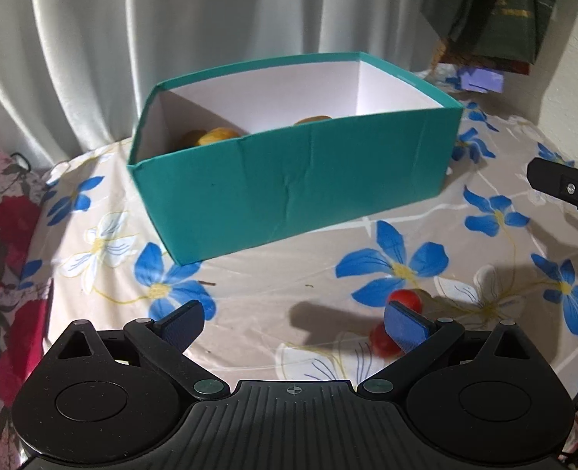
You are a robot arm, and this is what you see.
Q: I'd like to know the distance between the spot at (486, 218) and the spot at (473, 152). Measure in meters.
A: 0.129 m
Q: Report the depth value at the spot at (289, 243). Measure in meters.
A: 0.255 m
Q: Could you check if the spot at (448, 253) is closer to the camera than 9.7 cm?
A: nope
